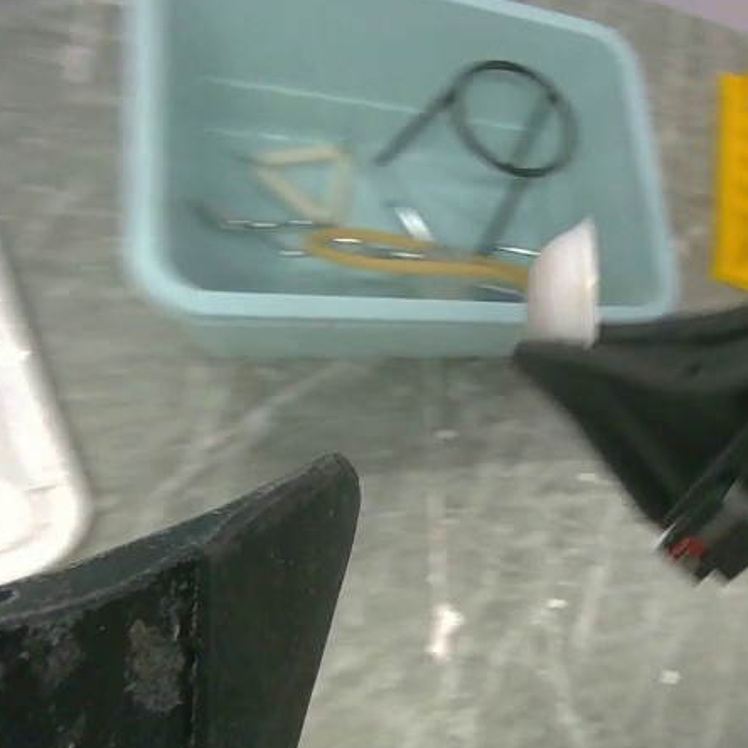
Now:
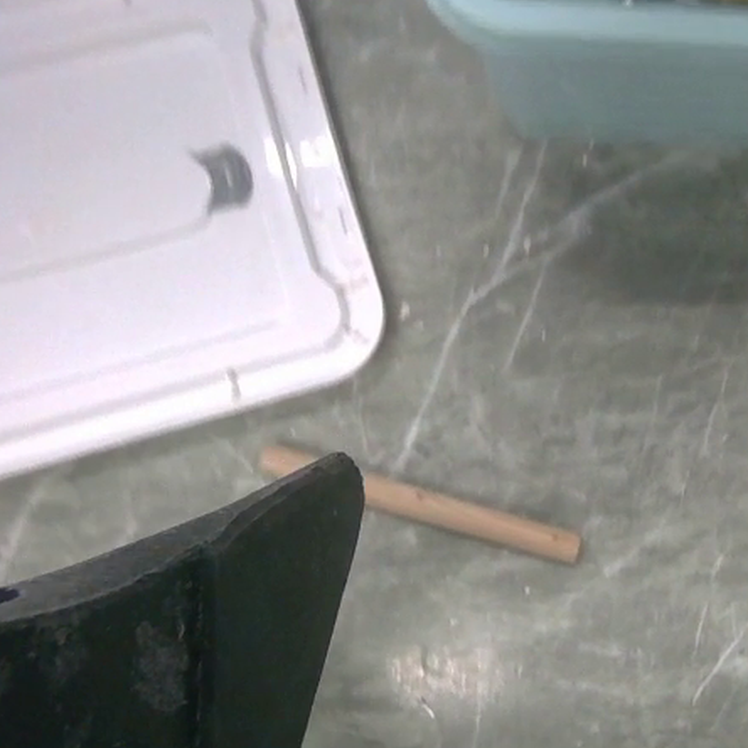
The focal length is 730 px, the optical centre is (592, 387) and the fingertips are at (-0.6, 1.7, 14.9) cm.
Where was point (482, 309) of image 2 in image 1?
[176, 496]
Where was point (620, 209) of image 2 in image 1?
[295, 407]
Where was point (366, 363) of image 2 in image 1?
[64, 553]
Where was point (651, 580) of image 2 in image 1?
[339, 702]
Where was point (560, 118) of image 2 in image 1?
[245, 346]
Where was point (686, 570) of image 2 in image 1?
[367, 688]
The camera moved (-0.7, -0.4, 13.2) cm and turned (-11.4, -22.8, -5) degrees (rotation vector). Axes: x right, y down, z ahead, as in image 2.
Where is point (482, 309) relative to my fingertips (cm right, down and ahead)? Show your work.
In image 1: (176, 496)
Lens distortion: small, but the point shifts too little to triangulate reliably
Depth ~ 35.3 cm
Right of the camera = (x - centre x) * depth / focal length = (482 - 592) * 35.3 / 730 = -5.3 cm
Down from the camera = (y - centre y) * depth / focal length = (309 - 387) * 35.3 / 730 = -3.8 cm
From the fingertips = (right, down, depth) - fingertips = (-5.3, -3.8, 35.3) - (-0.6, 1.7, 14.9) = (-4.7, -5.5, 20.4) cm
Between the fingers? no
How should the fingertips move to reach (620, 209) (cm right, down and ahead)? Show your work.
In image 1: (295, 407)
Lens distortion: small
Corrected for the turn = (295, 407) rotated by (11.4, 22.8, 5) degrees = (604, 250)
Disparity in y = 250 - 209 = 41 px
Pixels from centre = 250 - 387 = -137 px
Depth = (focal length * move down - pixels from centre * move ahead) / disparity = (730 * (-0.4) - (-137) * 13.2) / 41 = (-292 - (-1808.4)) / 41 = 1516.4 / 41 = 37.0 cm
Right of the camera = (x - centre x) * depth / focal length = (620 - 592) * 37.0 / 730 = 1.4 cm
Down from the camera = (y - centre y) * depth / focal length = (209 - 387) * 37.0 / 730 = -9.0 cm
From the fingertips = (right, down, depth) - fingertips = (1.4, -9.0, 37.0) - (-0.6, 1.7, 14.9) = (2.0, -10.7, 22.1) cm
Between the fingers? no
